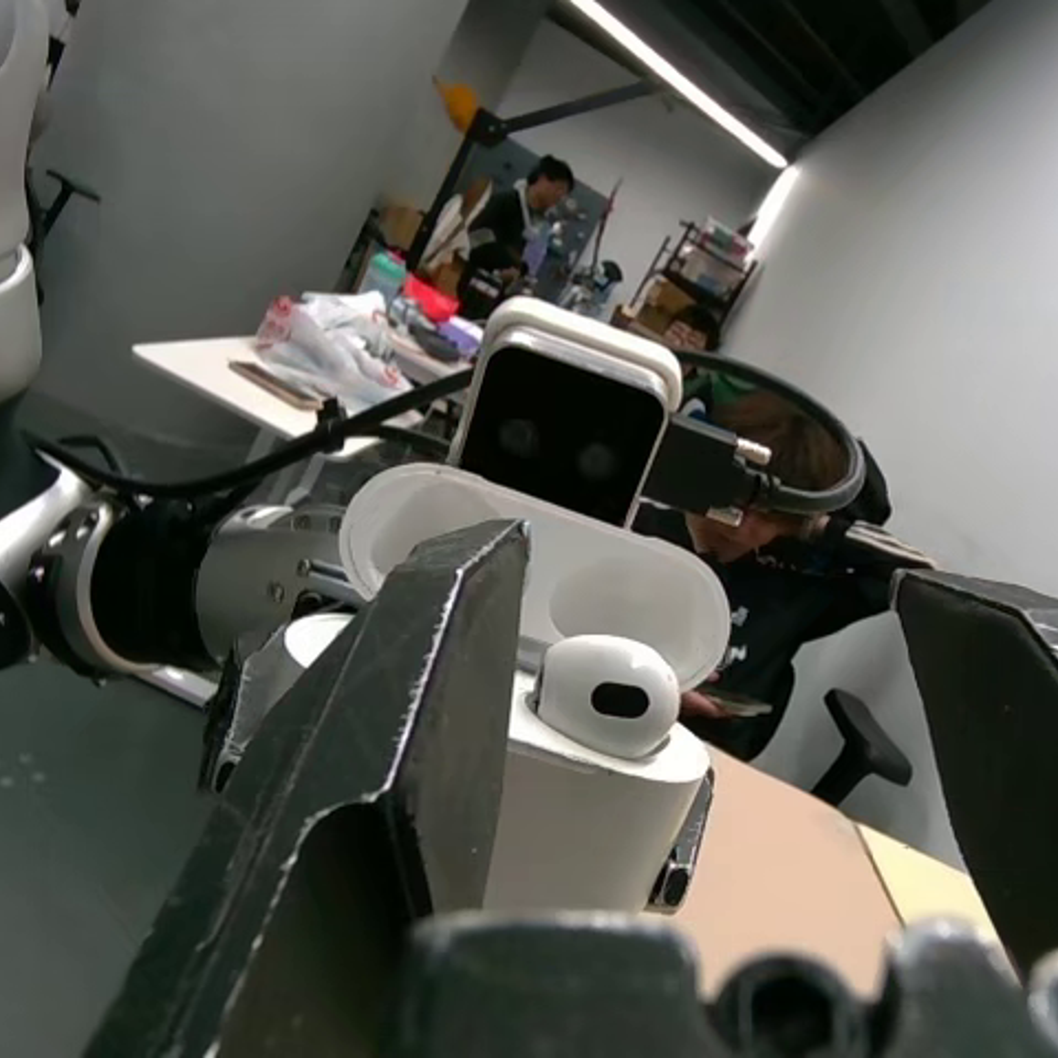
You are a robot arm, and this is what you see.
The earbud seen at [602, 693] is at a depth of 0.14 m.
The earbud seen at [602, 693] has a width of 0.02 m.
